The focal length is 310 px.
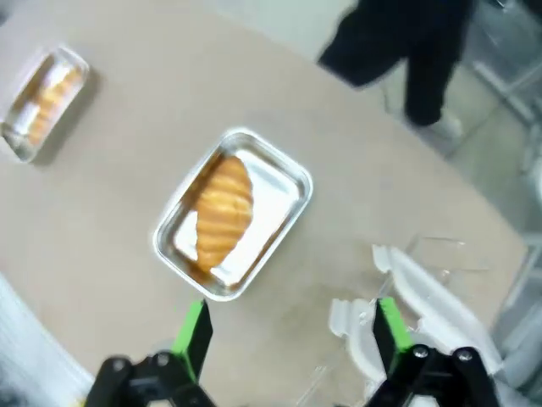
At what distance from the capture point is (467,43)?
52.79 inches

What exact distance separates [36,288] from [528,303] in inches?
81.49

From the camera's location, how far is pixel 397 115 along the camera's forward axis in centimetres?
131.3

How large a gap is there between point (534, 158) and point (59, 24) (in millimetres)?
2139

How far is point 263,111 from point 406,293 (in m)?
0.296

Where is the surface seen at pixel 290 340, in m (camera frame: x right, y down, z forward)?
(0.026, 0.174, 0.389)

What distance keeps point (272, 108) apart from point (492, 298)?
0.455 metres

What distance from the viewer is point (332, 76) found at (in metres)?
0.414

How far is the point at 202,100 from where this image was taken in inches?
16.18

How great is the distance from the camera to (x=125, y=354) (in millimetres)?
386

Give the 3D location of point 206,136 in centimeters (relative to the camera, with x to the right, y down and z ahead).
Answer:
(-8.9, -10.3, 40.8)

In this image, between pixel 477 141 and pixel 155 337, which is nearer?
pixel 155 337

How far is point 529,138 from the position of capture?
1325mm

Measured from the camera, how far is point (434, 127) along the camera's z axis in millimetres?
1305

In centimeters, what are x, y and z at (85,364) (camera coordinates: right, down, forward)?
(-29.7, 24.4, 38.4)

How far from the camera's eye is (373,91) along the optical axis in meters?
1.323

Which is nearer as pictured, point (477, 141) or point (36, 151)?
point (36, 151)

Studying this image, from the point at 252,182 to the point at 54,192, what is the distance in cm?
31.9

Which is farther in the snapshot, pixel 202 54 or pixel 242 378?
pixel 202 54

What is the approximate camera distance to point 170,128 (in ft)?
1.340

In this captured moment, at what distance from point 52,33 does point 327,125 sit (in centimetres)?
56.0
